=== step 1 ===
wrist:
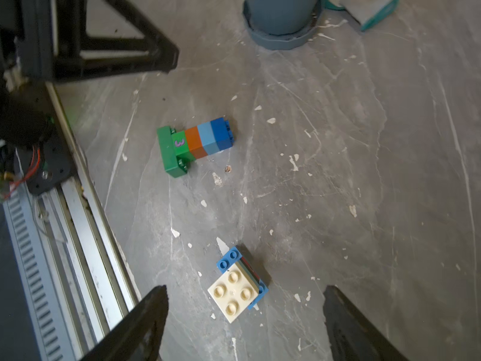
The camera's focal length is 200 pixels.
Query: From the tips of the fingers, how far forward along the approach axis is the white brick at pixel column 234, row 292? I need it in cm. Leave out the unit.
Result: 5.2
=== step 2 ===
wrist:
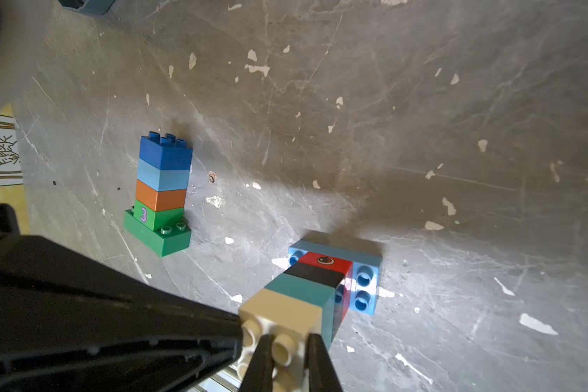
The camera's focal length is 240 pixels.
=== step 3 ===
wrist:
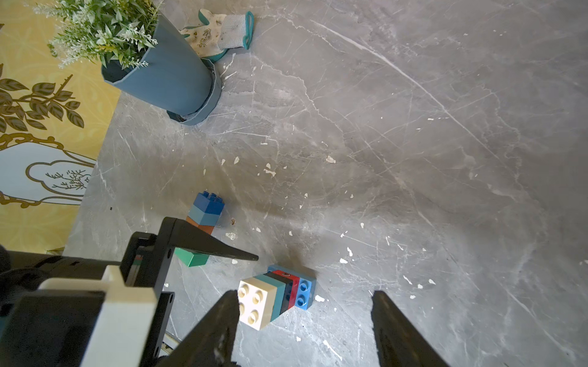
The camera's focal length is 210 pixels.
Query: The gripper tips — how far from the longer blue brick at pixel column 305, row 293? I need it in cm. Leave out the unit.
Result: 17.2
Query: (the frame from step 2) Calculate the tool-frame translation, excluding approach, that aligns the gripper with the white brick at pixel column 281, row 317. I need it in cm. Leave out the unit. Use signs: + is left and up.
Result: (+0.2, +1.6)
